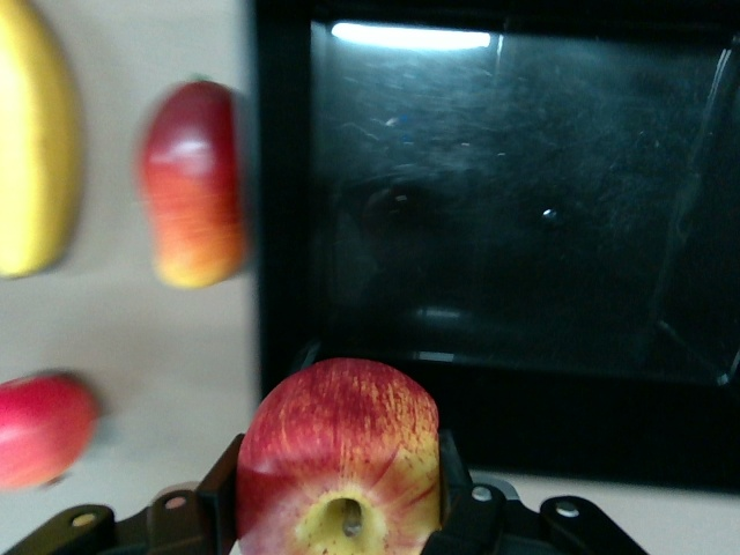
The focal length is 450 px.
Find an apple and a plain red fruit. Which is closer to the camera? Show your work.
Apple: at (340, 457), depth: about 12.9 cm
Plain red fruit: at (41, 429), depth: about 30.5 cm
Compare the depths: 12.9 < 30.5
Answer: apple
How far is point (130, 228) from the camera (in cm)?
30.5
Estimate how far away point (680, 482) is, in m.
0.226
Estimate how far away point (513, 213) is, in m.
0.281
